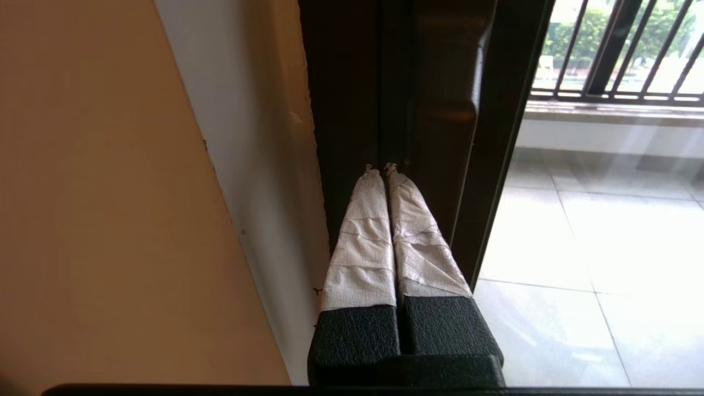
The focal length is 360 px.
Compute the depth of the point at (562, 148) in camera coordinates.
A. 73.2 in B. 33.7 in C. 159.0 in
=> A
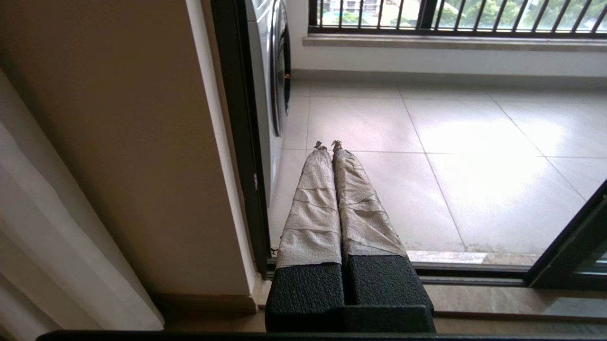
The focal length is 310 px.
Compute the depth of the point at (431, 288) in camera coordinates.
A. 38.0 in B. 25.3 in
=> A
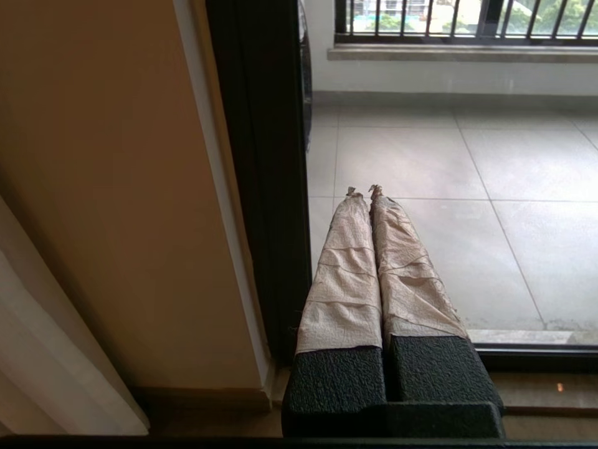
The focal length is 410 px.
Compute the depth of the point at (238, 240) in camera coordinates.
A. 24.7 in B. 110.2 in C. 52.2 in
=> A
